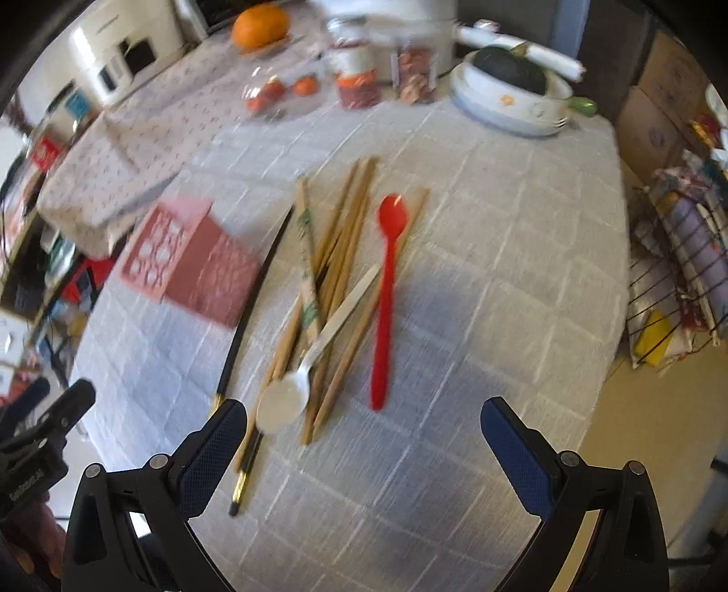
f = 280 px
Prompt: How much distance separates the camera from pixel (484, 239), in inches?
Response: 9.3 in

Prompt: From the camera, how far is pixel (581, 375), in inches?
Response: 7.5 in

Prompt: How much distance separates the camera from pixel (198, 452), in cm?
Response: 6.7 cm

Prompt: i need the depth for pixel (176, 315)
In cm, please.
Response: 25.4 cm

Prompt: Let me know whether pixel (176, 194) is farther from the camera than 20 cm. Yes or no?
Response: yes

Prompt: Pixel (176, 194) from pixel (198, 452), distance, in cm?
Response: 40.4 cm

